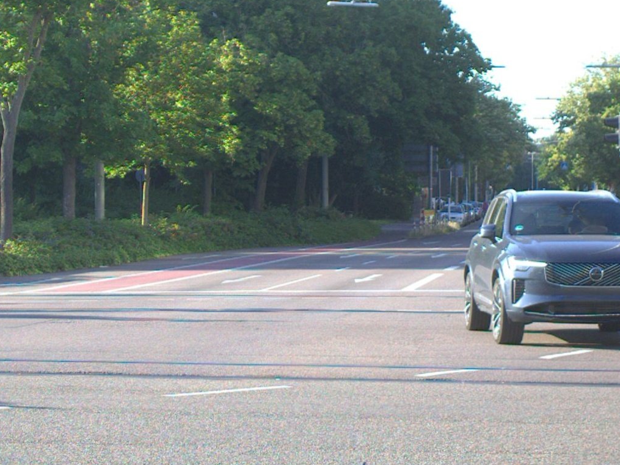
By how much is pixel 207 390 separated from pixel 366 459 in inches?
190

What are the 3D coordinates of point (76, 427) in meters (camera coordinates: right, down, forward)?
(-1.53, 1.27, 13.65)

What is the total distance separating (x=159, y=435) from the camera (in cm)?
1338

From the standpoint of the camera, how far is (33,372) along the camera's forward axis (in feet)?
62.4

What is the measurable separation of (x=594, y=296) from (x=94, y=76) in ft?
140

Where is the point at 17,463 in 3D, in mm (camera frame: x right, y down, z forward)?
(-1635, 1285, 11679)

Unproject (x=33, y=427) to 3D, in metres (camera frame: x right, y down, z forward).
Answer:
(-1.81, 1.26, 13.63)

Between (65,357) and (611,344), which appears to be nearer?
(65,357)

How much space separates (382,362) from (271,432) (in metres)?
7.13

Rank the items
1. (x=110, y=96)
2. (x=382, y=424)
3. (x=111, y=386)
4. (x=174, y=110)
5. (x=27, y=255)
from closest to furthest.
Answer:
(x=382, y=424) → (x=111, y=386) → (x=27, y=255) → (x=110, y=96) → (x=174, y=110)

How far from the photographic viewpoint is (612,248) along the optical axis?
23.1 m

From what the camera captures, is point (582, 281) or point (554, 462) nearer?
point (554, 462)

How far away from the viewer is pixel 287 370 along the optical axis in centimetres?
1938

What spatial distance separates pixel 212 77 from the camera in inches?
2886

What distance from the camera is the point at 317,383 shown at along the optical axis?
711 inches

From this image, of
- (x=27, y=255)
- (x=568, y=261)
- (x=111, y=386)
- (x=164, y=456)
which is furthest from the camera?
(x=27, y=255)

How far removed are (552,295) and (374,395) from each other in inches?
267

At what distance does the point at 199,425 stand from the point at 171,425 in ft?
0.62

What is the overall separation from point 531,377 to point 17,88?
40079mm

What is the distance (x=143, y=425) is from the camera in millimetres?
13838

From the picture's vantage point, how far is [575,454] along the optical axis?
41.1 feet

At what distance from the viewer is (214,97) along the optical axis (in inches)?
2939

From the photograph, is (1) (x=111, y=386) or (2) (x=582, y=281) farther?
(2) (x=582, y=281)
